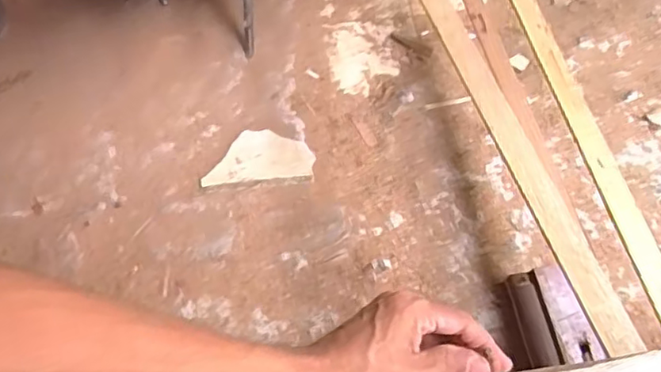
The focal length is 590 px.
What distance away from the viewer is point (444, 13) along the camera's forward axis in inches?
31.37

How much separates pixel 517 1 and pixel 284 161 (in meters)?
0.476

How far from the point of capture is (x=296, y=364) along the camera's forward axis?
0.348 metres

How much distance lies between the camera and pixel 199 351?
1.038 feet

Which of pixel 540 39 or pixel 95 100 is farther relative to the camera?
pixel 95 100

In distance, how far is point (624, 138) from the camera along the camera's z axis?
1.145 metres

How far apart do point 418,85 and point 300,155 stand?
29.7cm

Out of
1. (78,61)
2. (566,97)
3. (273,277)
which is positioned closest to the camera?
(566,97)

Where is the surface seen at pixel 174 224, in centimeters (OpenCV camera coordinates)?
(-26.8, 6.6, 102.3)

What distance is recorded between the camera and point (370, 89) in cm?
121.4

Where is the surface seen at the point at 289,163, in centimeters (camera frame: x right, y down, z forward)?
(-7.5, -4.1, 108.8)

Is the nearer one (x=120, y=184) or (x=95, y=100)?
(x=120, y=184)

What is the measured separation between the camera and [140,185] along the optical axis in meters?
1.076

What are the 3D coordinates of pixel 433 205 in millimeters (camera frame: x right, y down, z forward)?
(184, 35, 1066)

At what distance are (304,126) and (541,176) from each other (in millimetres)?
589

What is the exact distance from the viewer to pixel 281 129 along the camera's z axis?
112.9cm

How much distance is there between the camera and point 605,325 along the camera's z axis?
1.876ft

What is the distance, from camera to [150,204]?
1.044m

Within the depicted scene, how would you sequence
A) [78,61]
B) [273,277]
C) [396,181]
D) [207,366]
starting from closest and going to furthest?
[207,366], [273,277], [396,181], [78,61]

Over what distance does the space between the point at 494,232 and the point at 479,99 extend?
1.232ft

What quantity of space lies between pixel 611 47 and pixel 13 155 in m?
1.241

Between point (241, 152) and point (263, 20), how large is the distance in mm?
361

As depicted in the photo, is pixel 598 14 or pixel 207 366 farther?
pixel 598 14
